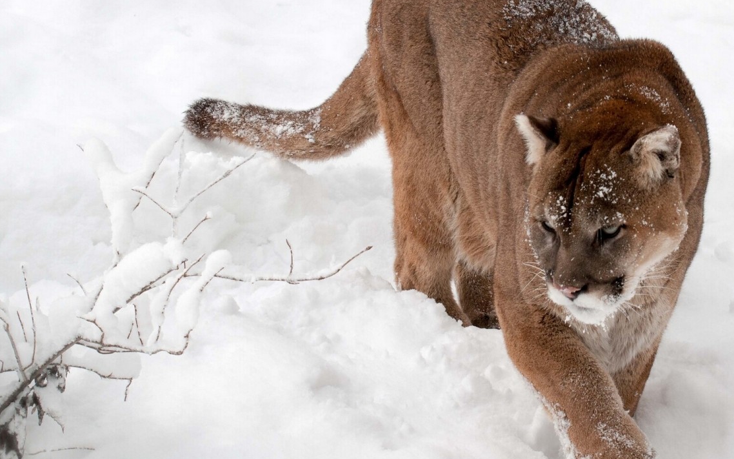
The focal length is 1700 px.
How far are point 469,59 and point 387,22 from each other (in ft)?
3.20

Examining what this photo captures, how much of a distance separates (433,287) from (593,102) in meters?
2.59

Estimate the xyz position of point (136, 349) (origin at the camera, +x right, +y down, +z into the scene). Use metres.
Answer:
(-0.63, 0.33, 4.65)

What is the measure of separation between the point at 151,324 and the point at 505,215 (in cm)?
206

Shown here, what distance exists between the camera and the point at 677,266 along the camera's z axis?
6070 millimetres

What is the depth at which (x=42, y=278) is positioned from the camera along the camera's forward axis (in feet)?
27.2

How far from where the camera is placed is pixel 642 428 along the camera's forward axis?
21.0ft

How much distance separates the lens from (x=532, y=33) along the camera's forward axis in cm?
737

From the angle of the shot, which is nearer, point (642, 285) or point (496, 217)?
point (642, 285)

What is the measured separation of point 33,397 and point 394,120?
13.3 feet

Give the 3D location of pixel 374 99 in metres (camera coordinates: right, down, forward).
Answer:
(0.04, -0.70, 9.14)

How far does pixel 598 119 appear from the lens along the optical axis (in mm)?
5749

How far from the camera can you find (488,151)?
746 cm

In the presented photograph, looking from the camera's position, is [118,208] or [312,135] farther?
[312,135]

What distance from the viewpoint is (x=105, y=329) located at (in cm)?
459

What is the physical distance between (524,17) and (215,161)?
2549 millimetres

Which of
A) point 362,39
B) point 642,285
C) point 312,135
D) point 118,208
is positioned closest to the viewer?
point 118,208

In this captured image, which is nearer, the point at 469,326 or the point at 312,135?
the point at 469,326

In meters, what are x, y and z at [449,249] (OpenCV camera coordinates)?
(0.42, 0.10, 8.61)

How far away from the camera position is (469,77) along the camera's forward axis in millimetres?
7621

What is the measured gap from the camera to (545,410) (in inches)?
243

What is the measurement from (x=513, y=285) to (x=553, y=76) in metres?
0.90

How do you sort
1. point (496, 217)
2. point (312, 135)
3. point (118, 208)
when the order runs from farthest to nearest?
1. point (312, 135)
2. point (496, 217)
3. point (118, 208)
